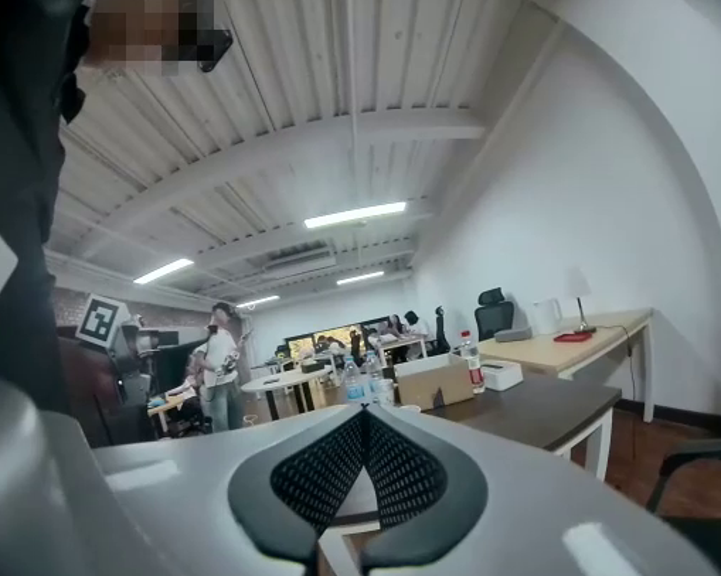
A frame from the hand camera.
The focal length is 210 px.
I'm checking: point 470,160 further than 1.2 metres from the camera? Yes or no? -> yes
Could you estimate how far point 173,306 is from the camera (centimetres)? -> 354.7 centimetres, roughly.
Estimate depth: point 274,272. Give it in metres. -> Close to 4.037 metres.
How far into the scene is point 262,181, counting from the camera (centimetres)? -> 224.6 centimetres from the camera.
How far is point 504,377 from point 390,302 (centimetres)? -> Straight line: 434.0 centimetres.
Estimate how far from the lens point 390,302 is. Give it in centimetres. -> It's roughly 491.1 centimetres from the lens.
